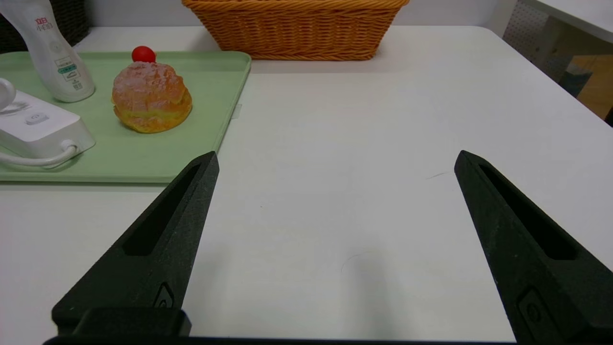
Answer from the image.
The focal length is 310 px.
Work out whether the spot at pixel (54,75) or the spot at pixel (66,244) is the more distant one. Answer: spot at pixel (54,75)
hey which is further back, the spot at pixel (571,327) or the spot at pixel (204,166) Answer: spot at pixel (204,166)
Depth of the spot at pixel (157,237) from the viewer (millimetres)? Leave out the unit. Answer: 83
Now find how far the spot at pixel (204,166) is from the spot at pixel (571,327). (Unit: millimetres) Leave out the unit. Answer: 104
